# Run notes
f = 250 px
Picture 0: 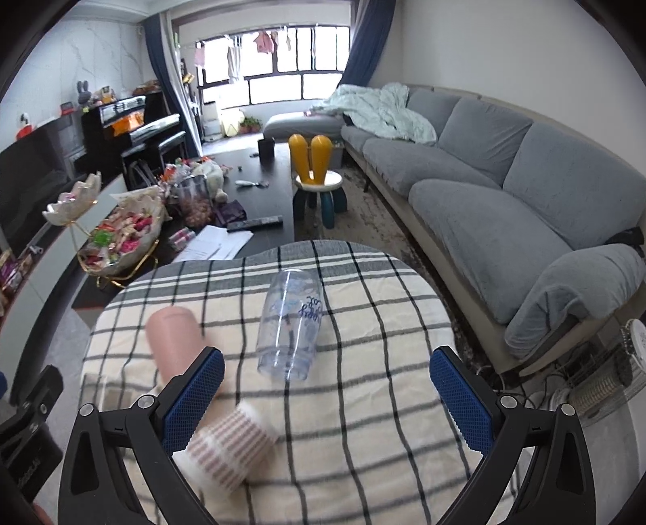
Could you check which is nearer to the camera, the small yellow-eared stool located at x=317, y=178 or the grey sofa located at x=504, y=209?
the grey sofa

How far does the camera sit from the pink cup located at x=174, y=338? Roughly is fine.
0.23 m

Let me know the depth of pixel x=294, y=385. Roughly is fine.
0.26 m

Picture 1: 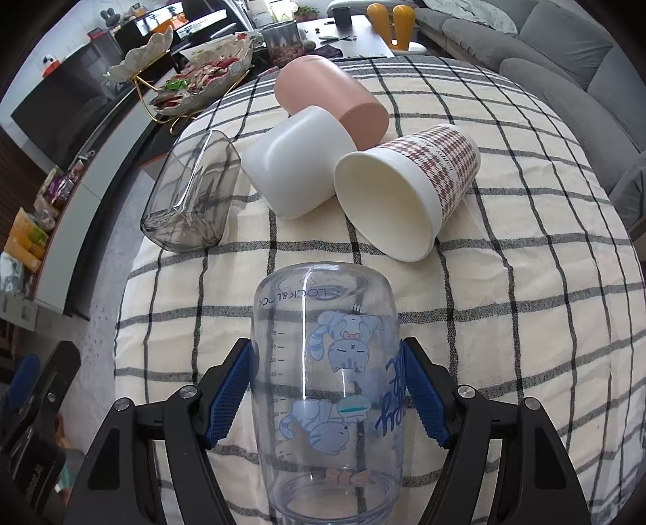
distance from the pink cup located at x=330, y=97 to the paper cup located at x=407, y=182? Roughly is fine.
0.12 m

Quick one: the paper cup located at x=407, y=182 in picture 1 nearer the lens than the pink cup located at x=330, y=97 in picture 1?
yes

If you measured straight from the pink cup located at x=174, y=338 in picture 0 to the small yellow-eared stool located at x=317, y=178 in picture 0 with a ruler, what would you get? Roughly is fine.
1.14 m

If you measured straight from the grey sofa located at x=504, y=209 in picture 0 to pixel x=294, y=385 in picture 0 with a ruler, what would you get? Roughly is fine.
0.97 m

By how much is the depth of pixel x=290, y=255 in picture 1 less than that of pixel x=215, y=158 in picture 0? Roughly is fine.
1.04 m

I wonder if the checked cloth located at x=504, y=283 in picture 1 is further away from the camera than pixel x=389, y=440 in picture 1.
yes

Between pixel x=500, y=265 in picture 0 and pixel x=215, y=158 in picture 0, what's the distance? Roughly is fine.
1.45 m

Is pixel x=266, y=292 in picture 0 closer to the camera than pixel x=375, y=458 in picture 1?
no

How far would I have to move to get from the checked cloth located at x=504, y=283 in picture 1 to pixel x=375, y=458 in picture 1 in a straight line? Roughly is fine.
0.14 m

